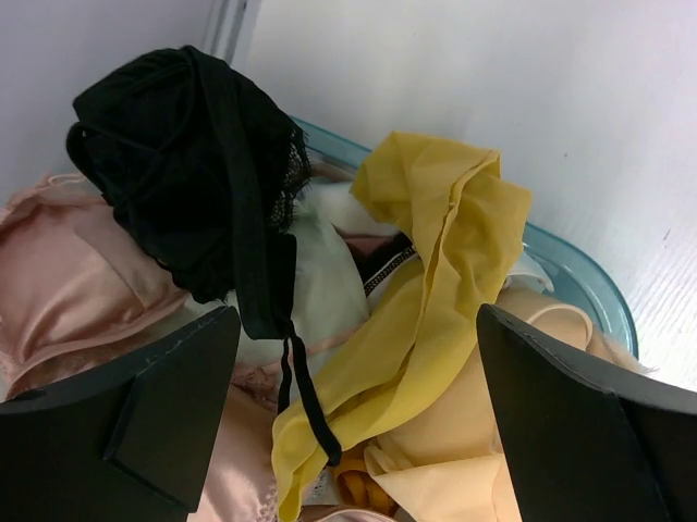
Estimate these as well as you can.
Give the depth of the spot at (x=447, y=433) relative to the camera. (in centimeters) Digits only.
20.8
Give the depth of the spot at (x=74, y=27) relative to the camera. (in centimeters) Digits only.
30.2
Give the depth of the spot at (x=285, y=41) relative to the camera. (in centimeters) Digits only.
34.5
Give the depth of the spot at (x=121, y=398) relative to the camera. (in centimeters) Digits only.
7.7
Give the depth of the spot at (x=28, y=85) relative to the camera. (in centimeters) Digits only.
29.0
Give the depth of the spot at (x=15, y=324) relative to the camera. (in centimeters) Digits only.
23.7
